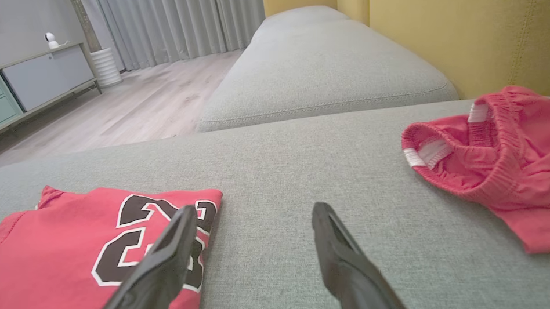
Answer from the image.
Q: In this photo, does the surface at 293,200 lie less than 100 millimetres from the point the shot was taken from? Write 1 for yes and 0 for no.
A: 0
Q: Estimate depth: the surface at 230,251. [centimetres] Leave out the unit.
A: 20.8
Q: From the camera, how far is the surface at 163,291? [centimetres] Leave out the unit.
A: 7.0
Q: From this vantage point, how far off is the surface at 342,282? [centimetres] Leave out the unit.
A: 7.6
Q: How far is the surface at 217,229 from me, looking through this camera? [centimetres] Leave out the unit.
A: 23.0
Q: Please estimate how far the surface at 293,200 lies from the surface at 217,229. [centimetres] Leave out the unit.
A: 7.0
